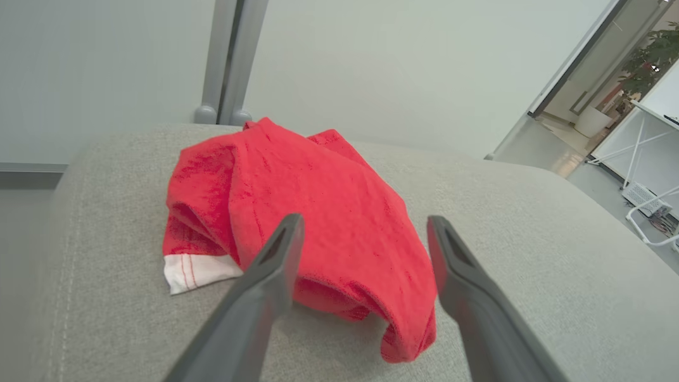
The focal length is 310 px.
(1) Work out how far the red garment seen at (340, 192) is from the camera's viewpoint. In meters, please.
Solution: 0.230 m.
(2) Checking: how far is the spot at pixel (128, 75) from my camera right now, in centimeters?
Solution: 54.1 cm.
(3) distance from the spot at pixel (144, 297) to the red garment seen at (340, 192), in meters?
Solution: 0.146 m.
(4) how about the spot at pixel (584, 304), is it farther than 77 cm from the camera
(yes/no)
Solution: No.
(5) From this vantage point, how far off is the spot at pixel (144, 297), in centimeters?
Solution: 20.0 cm.
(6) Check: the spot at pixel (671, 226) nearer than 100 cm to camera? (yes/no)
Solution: No.
